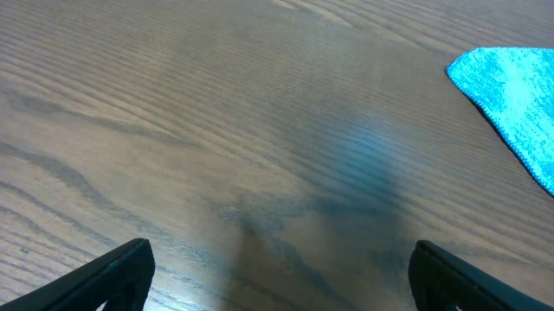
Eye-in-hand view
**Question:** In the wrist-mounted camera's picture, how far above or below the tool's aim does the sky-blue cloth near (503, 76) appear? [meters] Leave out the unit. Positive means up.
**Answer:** 0.024

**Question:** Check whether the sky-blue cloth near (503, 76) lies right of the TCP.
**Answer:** yes

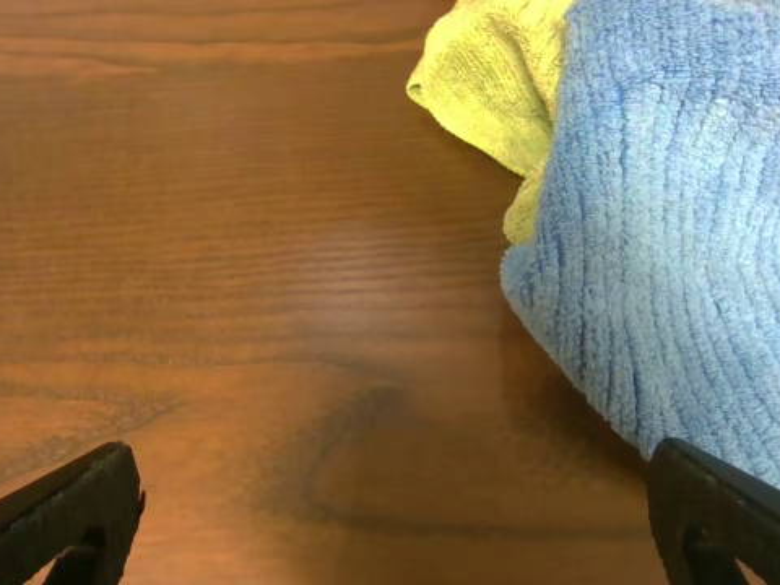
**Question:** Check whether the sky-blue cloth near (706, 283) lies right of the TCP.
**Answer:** yes

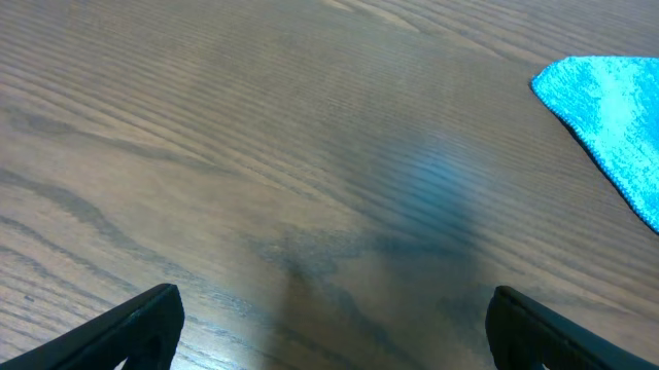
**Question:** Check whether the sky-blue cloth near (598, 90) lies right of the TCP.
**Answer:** yes

